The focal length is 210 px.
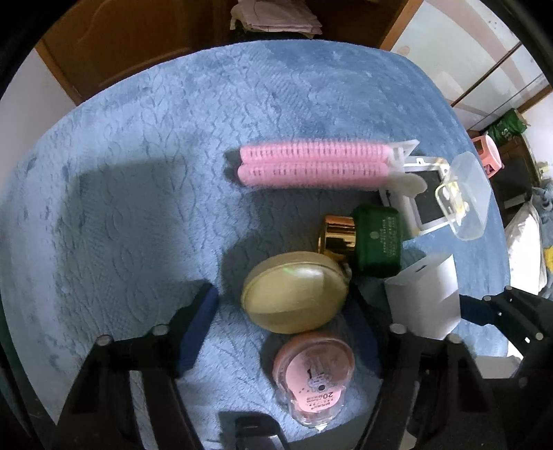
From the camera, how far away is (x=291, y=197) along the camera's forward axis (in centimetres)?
13.0

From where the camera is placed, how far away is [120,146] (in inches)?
4.70

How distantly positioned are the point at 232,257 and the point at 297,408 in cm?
10.2

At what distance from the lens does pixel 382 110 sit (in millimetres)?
156

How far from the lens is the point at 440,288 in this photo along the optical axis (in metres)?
0.10

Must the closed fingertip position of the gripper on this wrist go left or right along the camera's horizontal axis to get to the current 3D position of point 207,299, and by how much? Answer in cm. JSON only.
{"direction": "left", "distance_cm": 3.5}

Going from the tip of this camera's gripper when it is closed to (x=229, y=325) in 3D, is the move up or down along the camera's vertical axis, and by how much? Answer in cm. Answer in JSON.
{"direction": "down", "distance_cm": 1.9}

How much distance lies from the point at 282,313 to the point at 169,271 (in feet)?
0.23

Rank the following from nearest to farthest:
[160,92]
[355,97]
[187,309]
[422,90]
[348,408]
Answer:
1. [187,309]
2. [348,408]
3. [160,92]
4. [355,97]
5. [422,90]

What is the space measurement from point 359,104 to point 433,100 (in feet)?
0.47

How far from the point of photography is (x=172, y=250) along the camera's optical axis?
11.5 cm

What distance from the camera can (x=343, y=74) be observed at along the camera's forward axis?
158 mm

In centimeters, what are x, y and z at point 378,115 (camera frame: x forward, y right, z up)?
(15.3, 9.0, 10.3)

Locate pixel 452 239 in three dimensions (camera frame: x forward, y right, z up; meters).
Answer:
(0.145, 0.159, -0.007)

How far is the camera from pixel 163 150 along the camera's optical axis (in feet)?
0.41

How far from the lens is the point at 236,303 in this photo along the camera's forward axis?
0.12 meters

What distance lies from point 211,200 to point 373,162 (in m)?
0.09

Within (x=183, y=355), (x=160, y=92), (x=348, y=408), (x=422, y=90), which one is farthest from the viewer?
(x=422, y=90)

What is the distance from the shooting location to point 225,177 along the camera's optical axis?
0.13 meters

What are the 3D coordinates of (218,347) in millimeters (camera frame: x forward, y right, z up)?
(109, -34, -68)

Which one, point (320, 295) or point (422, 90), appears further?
point (422, 90)

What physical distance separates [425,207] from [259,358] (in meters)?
0.14

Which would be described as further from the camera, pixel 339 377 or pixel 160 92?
pixel 160 92

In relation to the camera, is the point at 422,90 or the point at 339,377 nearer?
the point at 339,377

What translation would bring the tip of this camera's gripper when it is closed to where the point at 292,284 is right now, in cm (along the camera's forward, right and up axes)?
(-3.7, 0.7, 1.1)

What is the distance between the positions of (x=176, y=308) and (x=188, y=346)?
43mm

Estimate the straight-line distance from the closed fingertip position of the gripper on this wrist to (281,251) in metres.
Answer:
0.02
